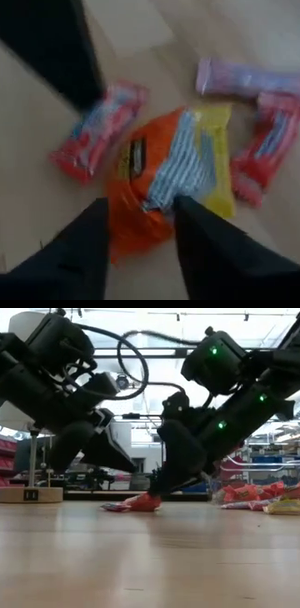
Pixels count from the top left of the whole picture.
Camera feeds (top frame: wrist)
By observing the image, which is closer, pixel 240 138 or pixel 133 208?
pixel 133 208

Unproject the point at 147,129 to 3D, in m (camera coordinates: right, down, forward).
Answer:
(-0.001, -0.009, 0.128)

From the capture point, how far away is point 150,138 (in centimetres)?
12.3

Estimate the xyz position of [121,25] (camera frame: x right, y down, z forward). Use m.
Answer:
(-0.019, -0.082, 0.200)

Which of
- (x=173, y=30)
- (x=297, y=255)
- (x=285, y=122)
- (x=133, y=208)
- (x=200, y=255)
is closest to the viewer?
(x=200, y=255)

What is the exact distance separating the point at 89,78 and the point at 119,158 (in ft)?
0.152

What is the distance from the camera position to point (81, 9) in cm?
8.2

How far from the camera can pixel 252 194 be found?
0.137 metres

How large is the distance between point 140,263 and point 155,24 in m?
0.150

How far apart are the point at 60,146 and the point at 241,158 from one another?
0.278 ft

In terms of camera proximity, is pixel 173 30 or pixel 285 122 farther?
pixel 173 30

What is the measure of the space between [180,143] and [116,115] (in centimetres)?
4.4

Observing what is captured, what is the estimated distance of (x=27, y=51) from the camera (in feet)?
0.251

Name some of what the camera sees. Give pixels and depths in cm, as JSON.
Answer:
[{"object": "red-and-blue sweet", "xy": [96, 129], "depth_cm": 14.5}, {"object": "orange sweet", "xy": [155, 178], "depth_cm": 11.1}]

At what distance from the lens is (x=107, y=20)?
0.202 meters

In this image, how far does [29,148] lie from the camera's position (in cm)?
14.7

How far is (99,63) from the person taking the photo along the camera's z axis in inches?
7.11

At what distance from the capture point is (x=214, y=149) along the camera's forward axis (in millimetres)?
134
